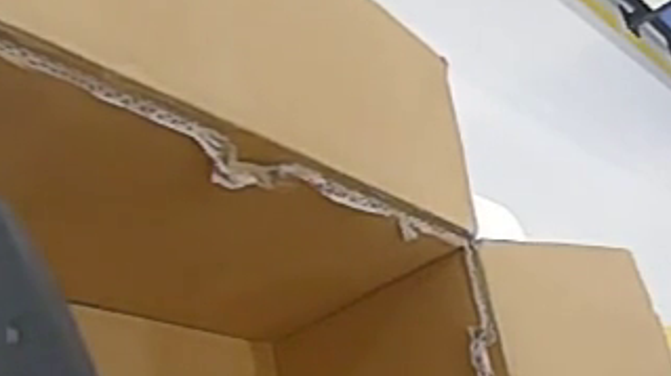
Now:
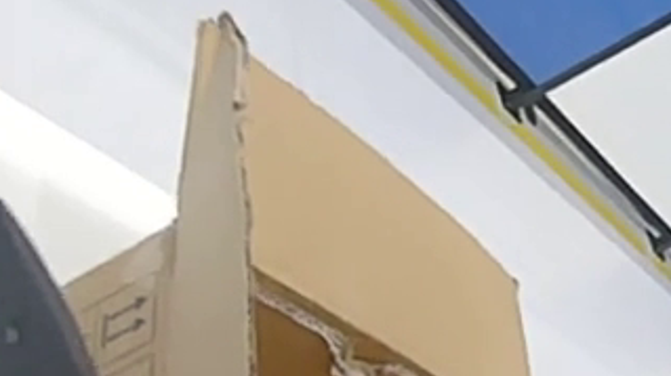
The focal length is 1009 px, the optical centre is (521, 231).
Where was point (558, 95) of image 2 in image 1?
out of view
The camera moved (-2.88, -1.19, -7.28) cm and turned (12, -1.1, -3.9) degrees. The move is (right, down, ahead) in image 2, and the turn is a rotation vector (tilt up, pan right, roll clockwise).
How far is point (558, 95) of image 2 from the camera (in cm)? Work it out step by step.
Same point in image 1: out of view, so can't triangulate
Estimated depth ≈ 360.8 cm
